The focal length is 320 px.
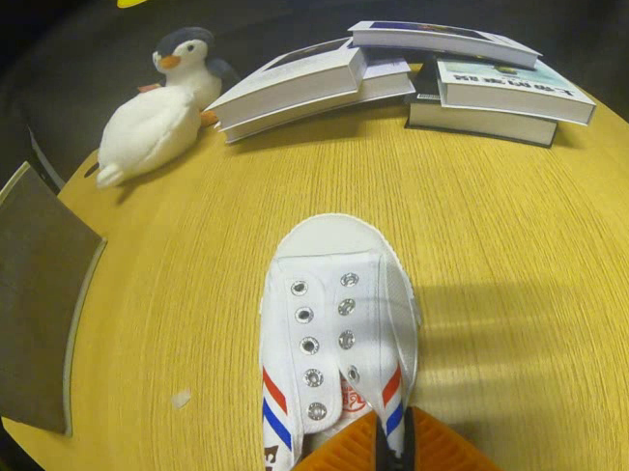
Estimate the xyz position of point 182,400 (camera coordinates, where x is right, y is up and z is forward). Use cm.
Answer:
(-10.7, -12.7, 19.0)

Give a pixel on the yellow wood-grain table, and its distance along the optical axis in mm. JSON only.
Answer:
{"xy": [589, 298], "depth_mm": 149}

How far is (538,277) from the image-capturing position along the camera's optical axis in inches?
6.81

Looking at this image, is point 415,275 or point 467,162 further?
point 467,162

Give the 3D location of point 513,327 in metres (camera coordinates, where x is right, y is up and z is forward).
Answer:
(0.119, -0.062, 0.156)

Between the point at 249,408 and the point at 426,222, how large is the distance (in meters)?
0.20

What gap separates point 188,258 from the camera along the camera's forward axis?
0.28 meters

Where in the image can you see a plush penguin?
(159,110)

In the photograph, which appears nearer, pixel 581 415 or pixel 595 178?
pixel 581 415

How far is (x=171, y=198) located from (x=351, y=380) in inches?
13.01

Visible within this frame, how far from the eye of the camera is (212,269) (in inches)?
10.19

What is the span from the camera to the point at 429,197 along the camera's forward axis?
247 mm

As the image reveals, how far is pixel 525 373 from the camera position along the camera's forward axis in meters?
0.14

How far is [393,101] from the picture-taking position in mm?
383

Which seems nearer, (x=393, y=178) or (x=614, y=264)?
(x=614, y=264)

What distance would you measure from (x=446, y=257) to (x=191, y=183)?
0.30 m

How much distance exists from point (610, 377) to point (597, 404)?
0.074ft

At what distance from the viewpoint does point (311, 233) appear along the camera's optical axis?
0.613ft

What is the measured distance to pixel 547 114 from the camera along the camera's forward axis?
0.24 m
